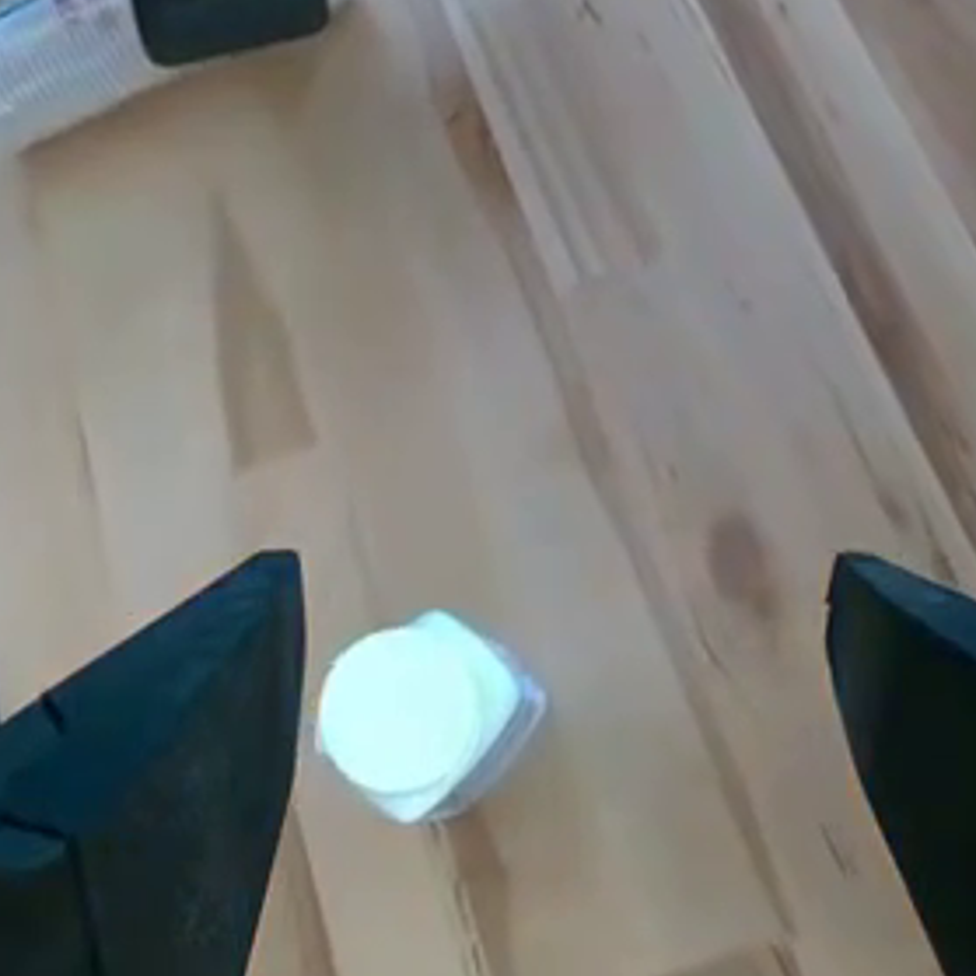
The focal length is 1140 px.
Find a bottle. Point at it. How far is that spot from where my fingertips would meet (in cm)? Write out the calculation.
Where the fingertips would meet: at (586, 594), depth: about 10.9 cm
Bottle: at (428, 715), depth: about 27.7 cm
Forward = object depth - fingertip depth = 27.7 - 10.9 = 16.8 cm
Right of the fingertips: about -2.2 cm
Down from the fingertips: about 5.8 cm
Total distance = sqrt(forward^2 + right^2 + down^2) = sqrt(16.8^2 + (-2.2)^2 + 5.8^2) = 17.9 cm
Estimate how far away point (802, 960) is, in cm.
31.4
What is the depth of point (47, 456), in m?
0.41
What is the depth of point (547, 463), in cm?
37.4
